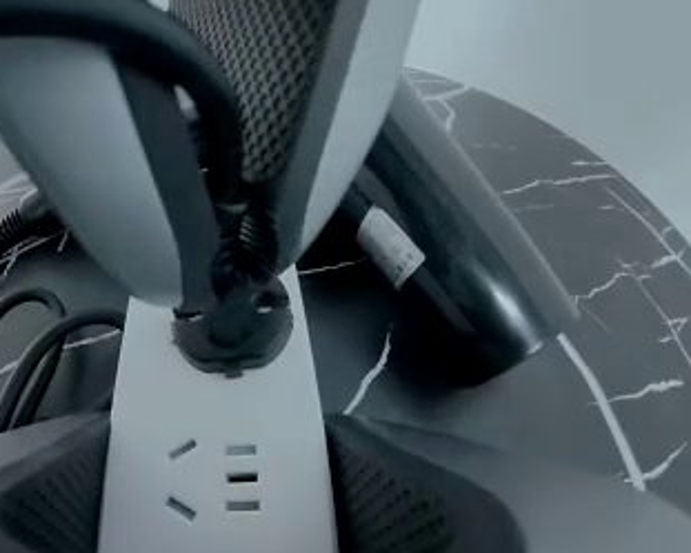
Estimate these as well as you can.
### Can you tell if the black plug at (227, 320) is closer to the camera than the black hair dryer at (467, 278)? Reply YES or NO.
YES

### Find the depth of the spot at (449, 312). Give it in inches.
about 4.5 in

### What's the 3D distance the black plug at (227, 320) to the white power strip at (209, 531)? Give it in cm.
about 4.4 cm

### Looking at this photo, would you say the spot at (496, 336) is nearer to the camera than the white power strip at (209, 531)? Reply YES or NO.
NO

